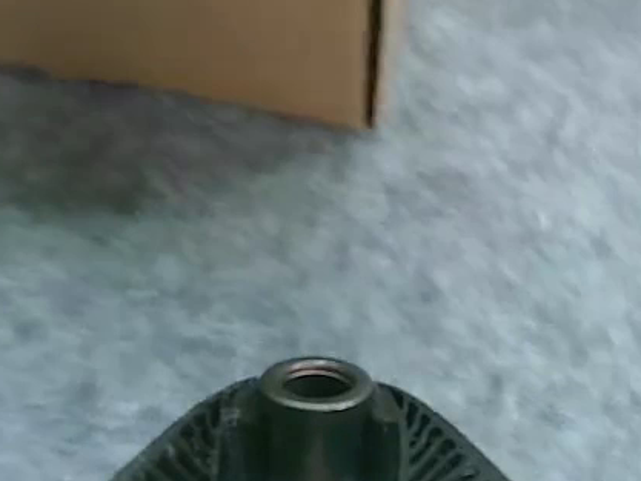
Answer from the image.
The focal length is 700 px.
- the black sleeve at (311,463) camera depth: 4.3 in
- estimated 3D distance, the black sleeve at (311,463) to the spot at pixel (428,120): 4.0 in
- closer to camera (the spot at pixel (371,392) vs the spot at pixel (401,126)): The spot at pixel (371,392)
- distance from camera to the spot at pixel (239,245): 6.7 in
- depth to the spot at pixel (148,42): 6.3 in
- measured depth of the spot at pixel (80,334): 6.5 in
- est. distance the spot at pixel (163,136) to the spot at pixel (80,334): 2.1 in
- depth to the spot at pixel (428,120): 7.1 in
